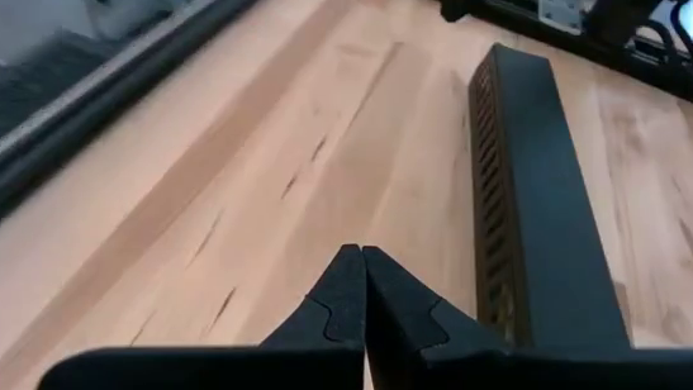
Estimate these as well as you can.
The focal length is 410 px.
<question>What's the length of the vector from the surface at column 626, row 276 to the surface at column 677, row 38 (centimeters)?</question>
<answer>Best guess: 38.3 cm.</answer>
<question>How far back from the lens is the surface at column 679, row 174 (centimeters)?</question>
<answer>It's about 39.0 cm away.</answer>
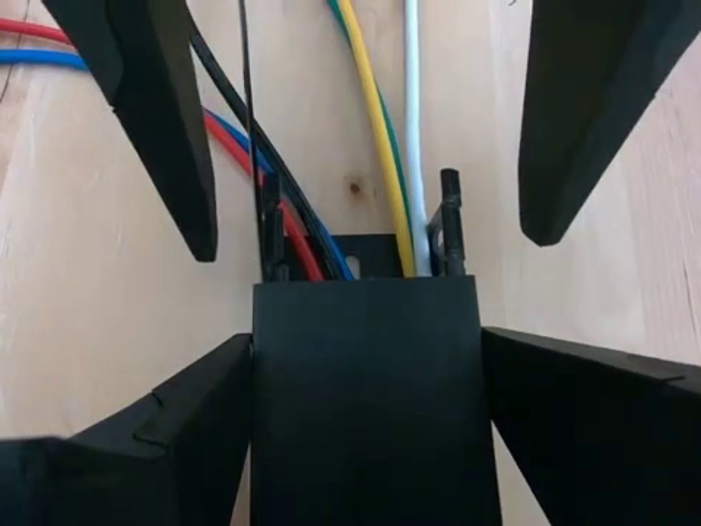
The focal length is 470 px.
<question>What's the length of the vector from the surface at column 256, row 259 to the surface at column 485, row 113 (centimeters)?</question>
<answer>Best guess: 9.8 cm.</answer>
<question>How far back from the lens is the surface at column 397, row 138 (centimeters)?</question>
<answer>It's about 17.3 cm away.</answer>
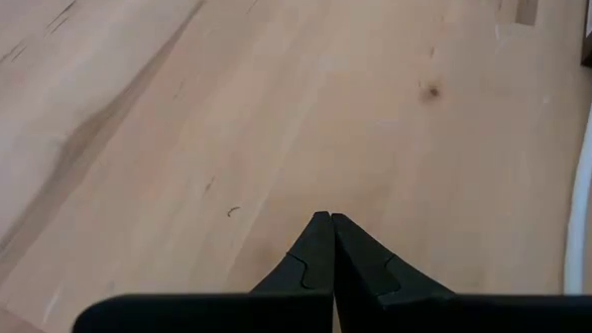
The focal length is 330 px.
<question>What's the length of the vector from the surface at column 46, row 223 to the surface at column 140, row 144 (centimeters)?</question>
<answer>Best guess: 4.9 cm.</answer>
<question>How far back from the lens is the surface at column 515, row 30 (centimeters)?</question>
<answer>It's about 16.0 cm away.</answer>
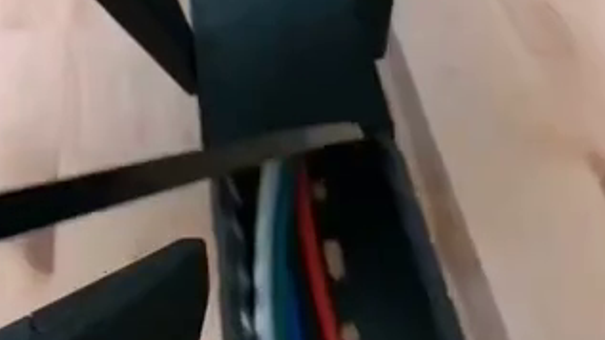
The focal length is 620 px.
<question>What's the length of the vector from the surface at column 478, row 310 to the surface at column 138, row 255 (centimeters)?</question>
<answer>Best guess: 10.9 cm.</answer>
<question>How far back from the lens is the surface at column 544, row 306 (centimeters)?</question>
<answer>It's about 17.2 cm away.</answer>
